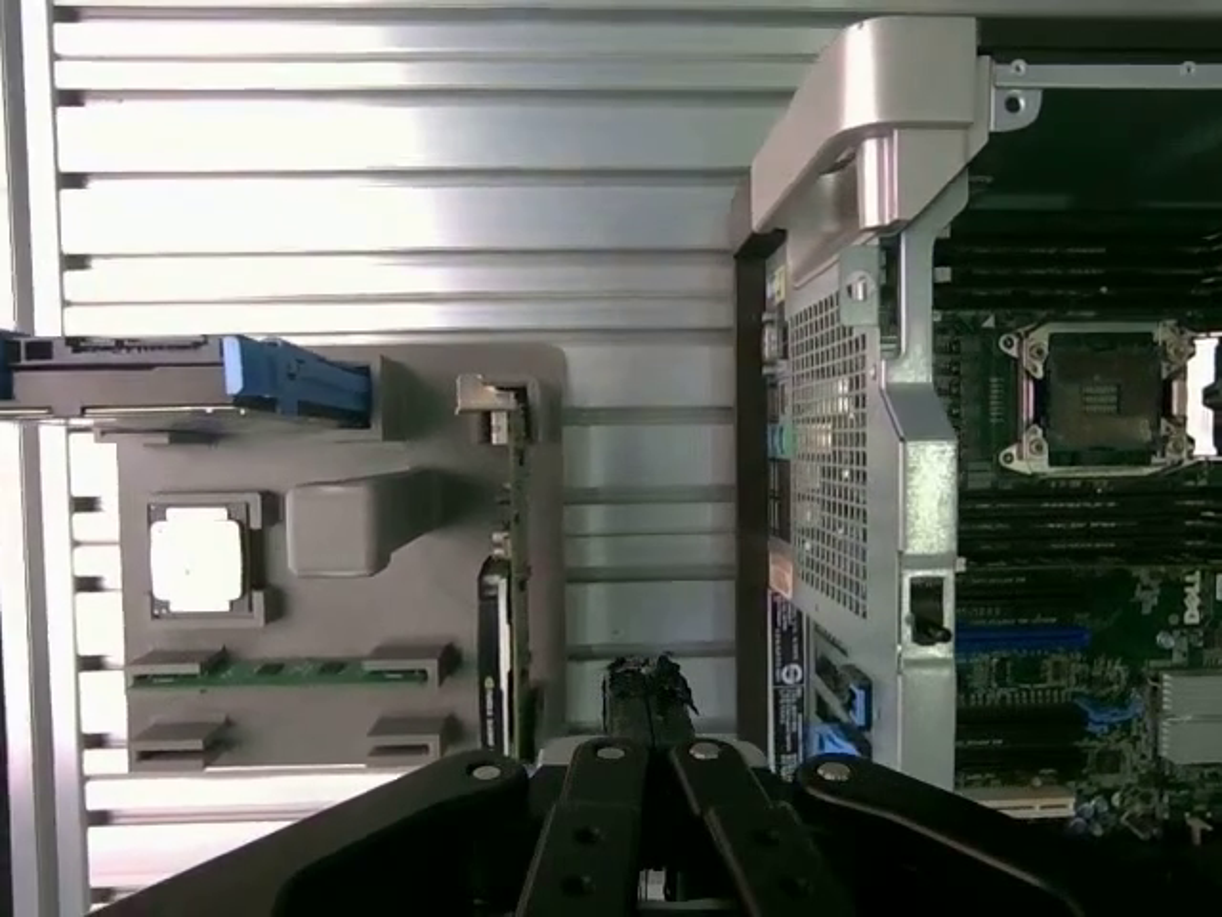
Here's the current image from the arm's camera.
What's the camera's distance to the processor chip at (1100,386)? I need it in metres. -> 0.365 m.
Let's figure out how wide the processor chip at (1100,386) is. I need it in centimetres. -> Roughly 6.0 cm.
